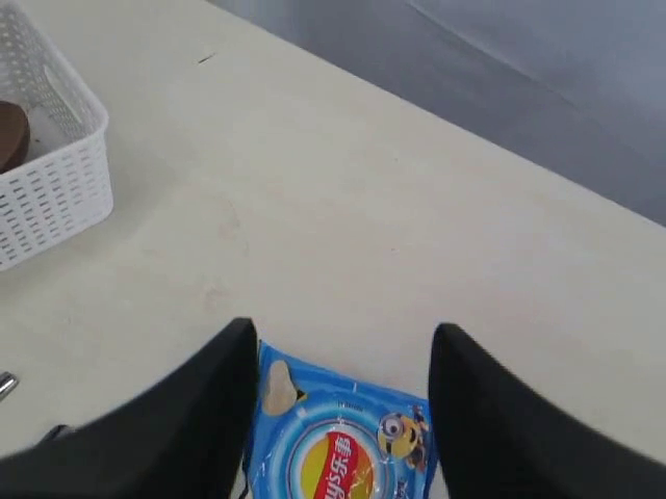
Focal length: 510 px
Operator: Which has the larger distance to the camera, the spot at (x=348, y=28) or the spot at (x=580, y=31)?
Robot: spot at (x=348, y=28)
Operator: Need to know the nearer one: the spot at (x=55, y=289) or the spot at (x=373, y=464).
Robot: spot at (x=373, y=464)
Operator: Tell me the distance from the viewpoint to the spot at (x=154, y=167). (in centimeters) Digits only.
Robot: 40.8
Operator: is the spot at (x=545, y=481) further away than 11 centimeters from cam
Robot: no
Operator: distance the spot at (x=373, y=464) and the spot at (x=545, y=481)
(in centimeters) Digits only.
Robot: 24.4
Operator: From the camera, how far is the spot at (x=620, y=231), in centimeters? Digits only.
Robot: 46.2
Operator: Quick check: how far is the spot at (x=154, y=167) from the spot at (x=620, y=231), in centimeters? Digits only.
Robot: 40.5
